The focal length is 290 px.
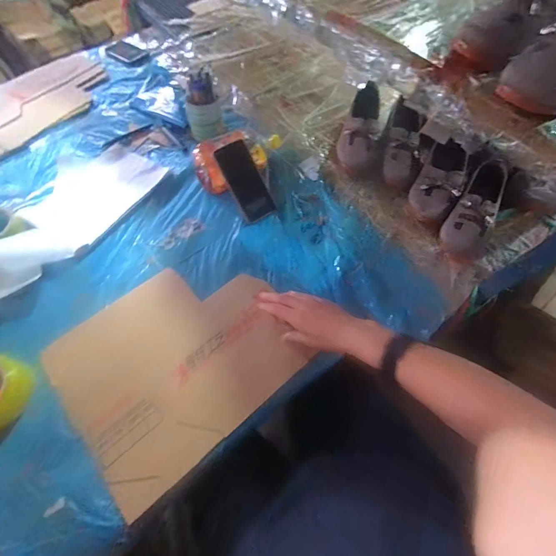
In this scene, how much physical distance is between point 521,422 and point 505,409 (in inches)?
0.69

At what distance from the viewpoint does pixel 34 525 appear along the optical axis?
41.3 cm

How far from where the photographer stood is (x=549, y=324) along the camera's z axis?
626 millimetres

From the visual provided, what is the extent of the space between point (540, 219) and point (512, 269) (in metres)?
0.252

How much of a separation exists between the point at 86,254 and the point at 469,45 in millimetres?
707

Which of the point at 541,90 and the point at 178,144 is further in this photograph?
the point at 178,144

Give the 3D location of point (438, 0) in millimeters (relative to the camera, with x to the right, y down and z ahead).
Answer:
(259, -449, 476)

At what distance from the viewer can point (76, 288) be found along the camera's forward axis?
559mm

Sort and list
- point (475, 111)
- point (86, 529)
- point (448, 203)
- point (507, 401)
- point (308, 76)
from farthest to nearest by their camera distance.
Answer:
point (308, 76), point (448, 203), point (86, 529), point (475, 111), point (507, 401)

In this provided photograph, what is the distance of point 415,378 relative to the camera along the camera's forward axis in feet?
1.178

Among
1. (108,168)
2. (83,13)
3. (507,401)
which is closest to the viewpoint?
(507,401)

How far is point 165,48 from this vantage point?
37.37 inches

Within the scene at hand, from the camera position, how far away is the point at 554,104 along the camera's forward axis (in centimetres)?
33.4

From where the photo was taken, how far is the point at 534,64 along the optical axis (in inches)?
12.50

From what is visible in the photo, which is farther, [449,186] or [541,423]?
[449,186]

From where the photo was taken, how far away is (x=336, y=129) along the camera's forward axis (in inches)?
28.89

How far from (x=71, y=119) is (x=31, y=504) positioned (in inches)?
34.89

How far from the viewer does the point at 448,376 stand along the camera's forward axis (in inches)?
13.59

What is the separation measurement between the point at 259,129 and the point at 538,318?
2.549 feet

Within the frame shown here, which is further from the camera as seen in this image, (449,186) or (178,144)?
(178,144)

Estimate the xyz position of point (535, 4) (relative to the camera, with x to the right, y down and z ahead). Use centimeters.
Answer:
(29.9, -31.7, 34.2)

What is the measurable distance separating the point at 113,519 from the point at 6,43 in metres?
2.763

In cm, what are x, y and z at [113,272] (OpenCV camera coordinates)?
(-32.5, -1.1, 58.3)
